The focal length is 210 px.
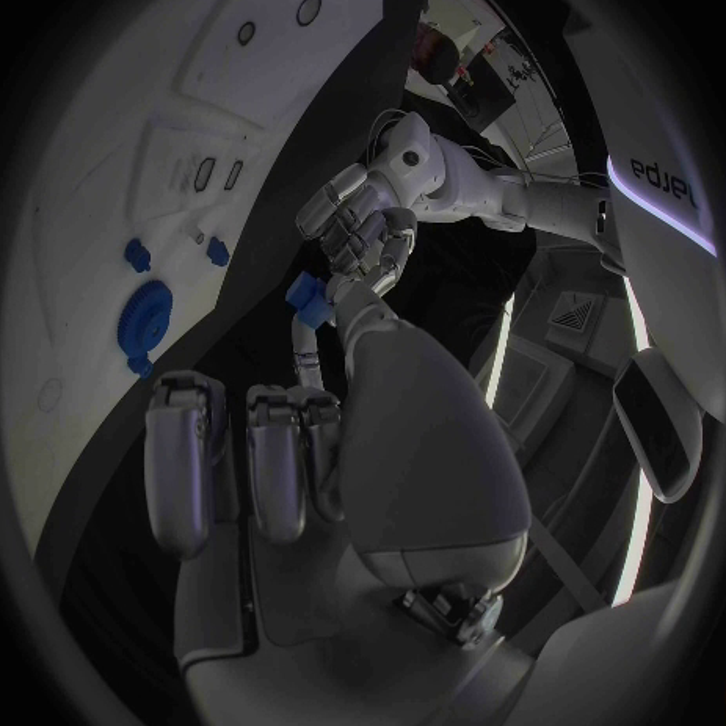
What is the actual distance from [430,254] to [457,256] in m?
0.180

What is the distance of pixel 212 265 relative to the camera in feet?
0.690

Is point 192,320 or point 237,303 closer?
point 192,320

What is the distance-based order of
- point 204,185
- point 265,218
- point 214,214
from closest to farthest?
1. point 204,185
2. point 214,214
3. point 265,218

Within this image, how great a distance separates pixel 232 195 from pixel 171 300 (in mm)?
98

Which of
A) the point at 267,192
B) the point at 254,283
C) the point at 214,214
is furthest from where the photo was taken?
the point at 254,283

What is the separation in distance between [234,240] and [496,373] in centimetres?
221.1

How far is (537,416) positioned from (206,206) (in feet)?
8.995

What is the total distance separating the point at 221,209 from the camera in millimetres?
160

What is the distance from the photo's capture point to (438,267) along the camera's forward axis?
108.0cm

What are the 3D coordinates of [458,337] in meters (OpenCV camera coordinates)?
(0.603, -0.126, 1.253)

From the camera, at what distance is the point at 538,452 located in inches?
66.97

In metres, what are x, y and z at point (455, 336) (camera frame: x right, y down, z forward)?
(0.575, -0.132, 1.241)

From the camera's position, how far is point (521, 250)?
1171mm

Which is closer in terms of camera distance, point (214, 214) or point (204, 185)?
point (204, 185)

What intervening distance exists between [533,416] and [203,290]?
2736mm

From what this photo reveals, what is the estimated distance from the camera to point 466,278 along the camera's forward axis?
3.730ft

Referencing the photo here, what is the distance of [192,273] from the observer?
17.5 cm

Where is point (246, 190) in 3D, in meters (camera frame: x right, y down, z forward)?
(-0.125, -0.151, 0.179)

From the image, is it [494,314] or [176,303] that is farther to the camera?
[494,314]

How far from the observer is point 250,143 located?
0.126 metres

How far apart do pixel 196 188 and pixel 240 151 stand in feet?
0.151

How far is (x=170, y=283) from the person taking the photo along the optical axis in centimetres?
14.4
